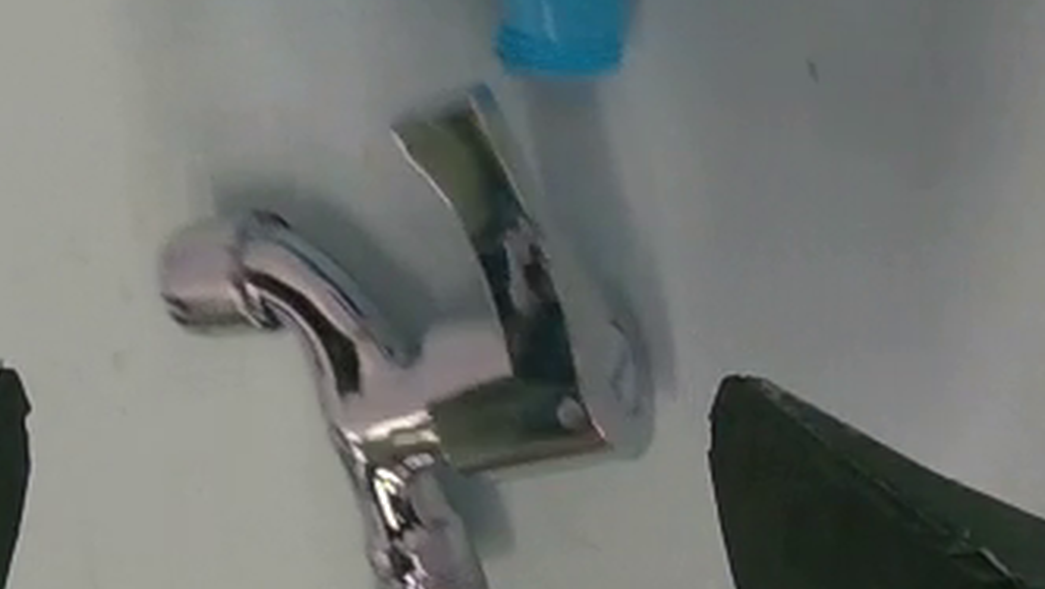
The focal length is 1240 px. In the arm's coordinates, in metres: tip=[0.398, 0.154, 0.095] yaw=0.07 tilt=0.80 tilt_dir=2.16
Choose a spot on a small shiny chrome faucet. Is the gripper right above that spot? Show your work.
Small shiny chrome faucet: pixel (514, 385)
Where the gripper would land: (518, 306)
Error right in the picture ≈ -0.001 m
Error up in the picture ≈ -0.013 m
Picture right, in the arm's axes = (cos(yaw), sin(yaw)) = (cos(0.07), sin(0.07)) = (0.998, 0.070)
Picture up, in the arm's axes = (-sin(yaw), cos(yaw)) = (-0.070, 0.998)
Move = error right · picture right + error up · picture up = -0.001 · (0.998, 0.070) + (-0.013) · (-0.070, 0.998) = (0.000, -0.013) m
New position = tip + move = (0.398, 0.154) + (0.000, -0.013) = (0.398, 0.141) m
Length of the move = √(0.000² + (-0.013)²) = 0.013 m
Lined up (within 0.02 m)? 0.013 < 0.02, so yes
